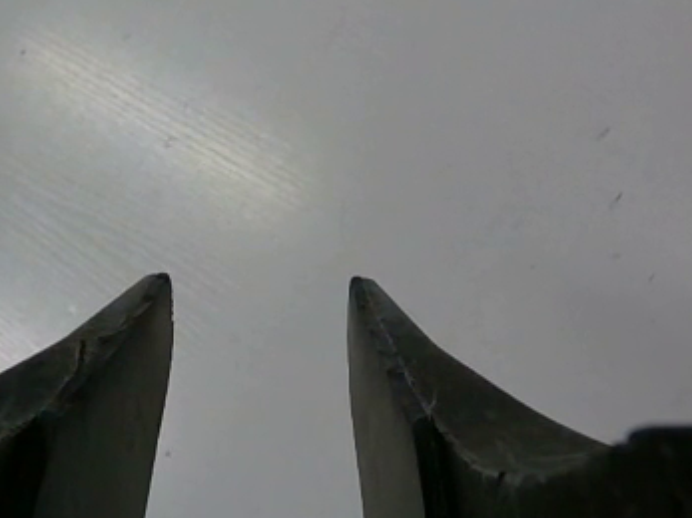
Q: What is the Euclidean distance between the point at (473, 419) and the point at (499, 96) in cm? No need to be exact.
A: About 37 cm.
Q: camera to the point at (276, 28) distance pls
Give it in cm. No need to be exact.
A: About 44 cm.
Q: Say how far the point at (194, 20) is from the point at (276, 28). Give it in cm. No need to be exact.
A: About 5 cm.
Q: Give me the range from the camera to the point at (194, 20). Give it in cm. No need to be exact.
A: About 44 cm.
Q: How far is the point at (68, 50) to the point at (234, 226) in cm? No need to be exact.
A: About 15 cm.
